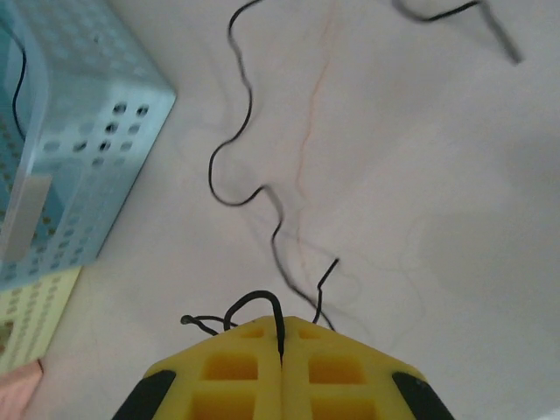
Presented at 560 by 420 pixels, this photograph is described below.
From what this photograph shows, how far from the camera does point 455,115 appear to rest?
13.2 cm

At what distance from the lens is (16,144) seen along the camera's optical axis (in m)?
0.360

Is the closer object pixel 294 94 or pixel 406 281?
pixel 406 281

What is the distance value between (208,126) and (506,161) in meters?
0.158

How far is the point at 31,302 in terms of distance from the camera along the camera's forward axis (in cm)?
31.4

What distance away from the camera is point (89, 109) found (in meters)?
0.186

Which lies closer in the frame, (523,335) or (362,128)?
(523,335)

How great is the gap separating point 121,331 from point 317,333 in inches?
11.09

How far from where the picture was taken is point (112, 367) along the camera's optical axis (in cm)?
32.2

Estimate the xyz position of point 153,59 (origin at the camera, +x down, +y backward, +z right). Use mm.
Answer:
(-105, -238, -87)

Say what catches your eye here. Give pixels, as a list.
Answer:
- thin black cable (251,198)

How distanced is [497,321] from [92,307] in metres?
0.339

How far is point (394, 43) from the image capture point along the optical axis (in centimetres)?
14.3

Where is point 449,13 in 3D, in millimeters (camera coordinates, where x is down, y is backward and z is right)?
(-75, -130, 65)

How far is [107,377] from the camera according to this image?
0.332 metres

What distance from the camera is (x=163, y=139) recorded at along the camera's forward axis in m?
0.241

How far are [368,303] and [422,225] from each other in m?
0.045

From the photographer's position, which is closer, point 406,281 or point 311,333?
point 311,333
